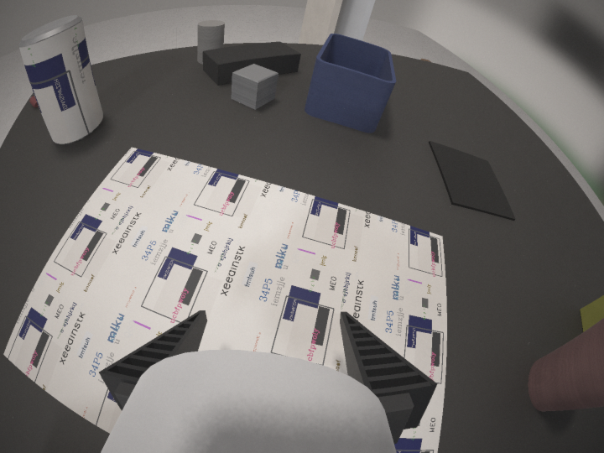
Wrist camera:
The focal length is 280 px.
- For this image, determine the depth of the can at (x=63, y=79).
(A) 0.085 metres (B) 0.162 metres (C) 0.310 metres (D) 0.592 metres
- (B) 0.162 metres
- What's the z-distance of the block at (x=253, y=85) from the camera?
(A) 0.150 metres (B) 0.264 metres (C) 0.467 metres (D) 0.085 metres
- (B) 0.264 metres
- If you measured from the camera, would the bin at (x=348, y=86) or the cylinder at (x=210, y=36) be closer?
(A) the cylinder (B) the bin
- (B) the bin
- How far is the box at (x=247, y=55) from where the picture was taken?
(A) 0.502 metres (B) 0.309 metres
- (B) 0.309 metres
